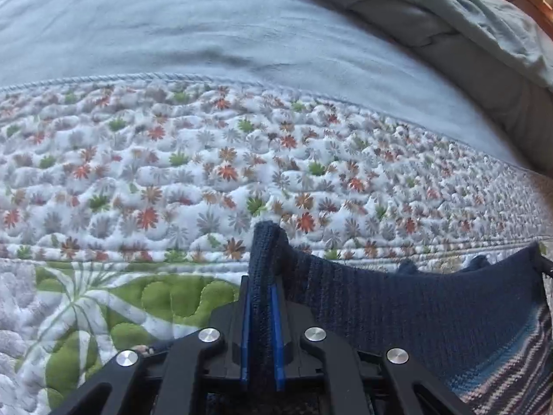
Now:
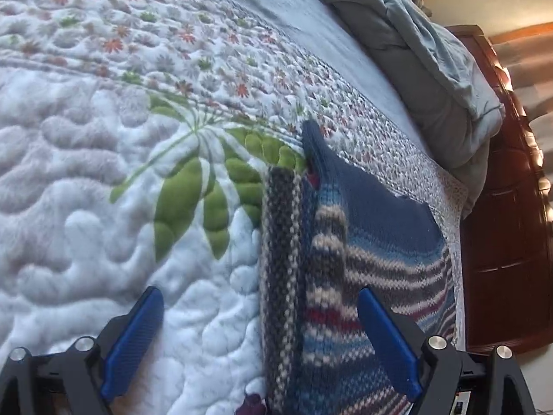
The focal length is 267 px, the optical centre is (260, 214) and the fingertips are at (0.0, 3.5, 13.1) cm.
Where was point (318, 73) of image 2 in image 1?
[311, 122]
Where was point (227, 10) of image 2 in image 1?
[155, 92]
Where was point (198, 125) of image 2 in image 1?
[78, 294]
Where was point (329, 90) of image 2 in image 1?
[332, 142]
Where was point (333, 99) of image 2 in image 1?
[338, 155]
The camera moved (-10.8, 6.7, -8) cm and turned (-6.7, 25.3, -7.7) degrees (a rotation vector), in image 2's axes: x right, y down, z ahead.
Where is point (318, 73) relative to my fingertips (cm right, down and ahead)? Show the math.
Same point in image 1: (311, 122)
Lens distortion: large, but it has little effect on this depth
Corrected for the turn = (311, 122) rotated by (6.7, -25.3, 7.7) degrees = (206, 85)
Parallax in x = 206 − 318 = -112 px
Pixels from centre = 206 − 260 = -54 px
Depth = (focal length × move right − pixels from centre × move ahead) / parallax = (267 × (-10.8) − (-54) × (-8)) / (-112) = (-2883.6 − 432) / (-112) = -3315.6 / (-112) = 29.6 cm
Right of the camera ≈ 7.3 cm
Down from the camera ≈ -17.6 cm
Offset = (right, down, depth) − fingertips = (7.3, -17.6, 29.6) − (0.0, 3.5, 13.1) = (7.3, -21.1, 16.5) cm
If I closed now, would that point be between the fingertips? no
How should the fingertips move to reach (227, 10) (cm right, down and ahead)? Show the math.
Same point in image 1: (155, 92)
Lens distortion: large, but it has little effect on this depth
Corrected for the turn = (155, 92) rotated by (6.7, -25.3, 7.7) degrees = (-11, -31)
Parallax in x = -11 − 227 = -238 px
Pixels from centre = -11 − 260 = -271 px
Depth = (focal length × move right − pixels from centre × move ahead) / parallax = (267 × (-10.8) − (-271) × (-8)) / (-238) = (-2883.6 − 2168) / (-238) = -5051.6 / (-238) = 21.2 cm
Right of the camera ≈ -3.3 cm
Down from the camera ≈ -20.8 cm
Offset = (right, down, depth) − fingertips = (-3.3, -20.8, 21.2) − (0.0, 3.5, 13.1) = (-3.3, -24.3, 8.1) cm
If I closed now, would that point be between the fingertips? no
